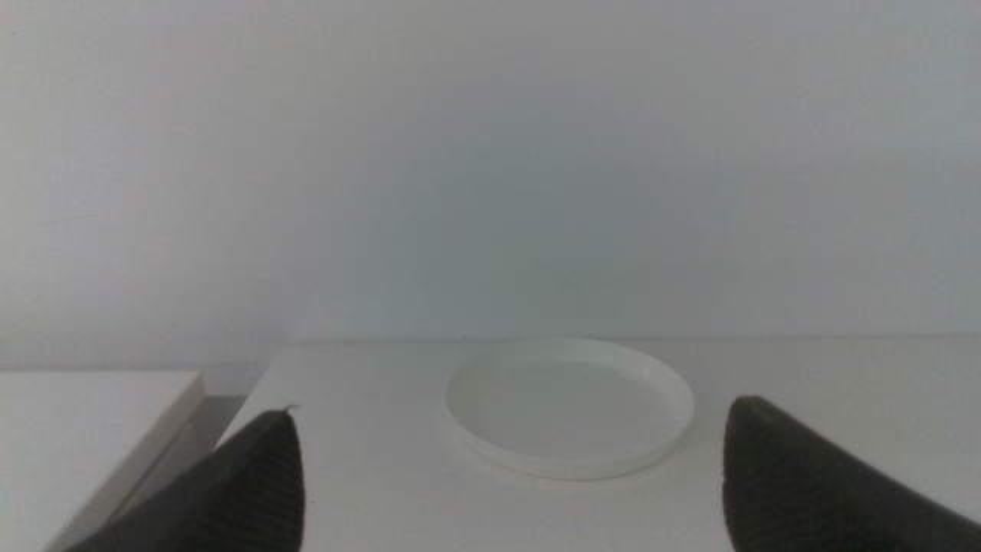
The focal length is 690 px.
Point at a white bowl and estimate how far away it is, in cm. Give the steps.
Location: (570, 408)
Edge pixels: (448, 409), (693, 409)
Size in pixels = 693 − 448 = 245 px
Real size ≈ 18.0 cm
Distance = focal length × real size ÷ size in pixels = 690 × 18.0 ÷ 245 = 50.7 cm
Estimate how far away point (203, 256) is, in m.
0.636
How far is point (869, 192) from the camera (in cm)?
61.1
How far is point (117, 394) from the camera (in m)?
0.570
